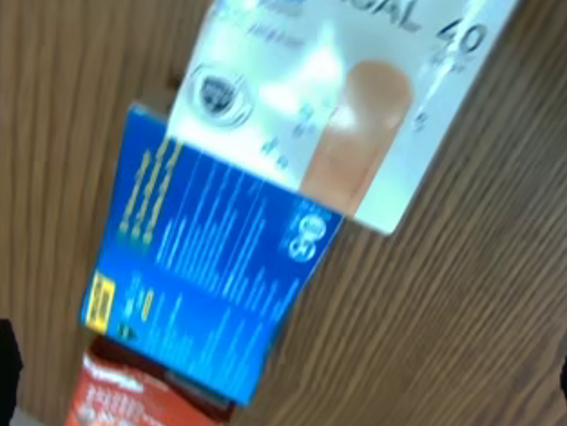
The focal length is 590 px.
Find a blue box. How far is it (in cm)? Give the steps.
Pixel: (218, 240)
Opposite edges: (109, 213), (291, 307)
Size in the image = √((291 − 109)² + (307 − 213)²) = 205 px
True size ≈ 7.6 cm
Depth = focal length × true size ÷ size in the image = 590 × 7.6 ÷ 205 = 21.9 cm
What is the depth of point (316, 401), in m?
0.273
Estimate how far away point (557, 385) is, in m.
0.227
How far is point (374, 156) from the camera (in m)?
0.171
